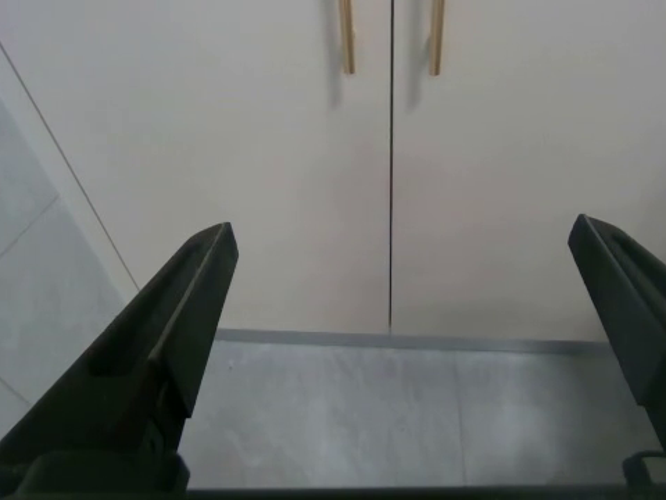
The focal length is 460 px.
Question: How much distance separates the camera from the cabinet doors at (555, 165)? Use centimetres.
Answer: 47.8 cm

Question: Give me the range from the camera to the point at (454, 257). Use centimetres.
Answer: 59.1 cm

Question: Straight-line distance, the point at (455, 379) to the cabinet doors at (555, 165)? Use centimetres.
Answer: 42.7 cm

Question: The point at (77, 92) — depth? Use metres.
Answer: 0.500 m

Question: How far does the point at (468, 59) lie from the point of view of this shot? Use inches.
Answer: 16.3 in

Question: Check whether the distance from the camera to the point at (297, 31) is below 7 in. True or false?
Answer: false

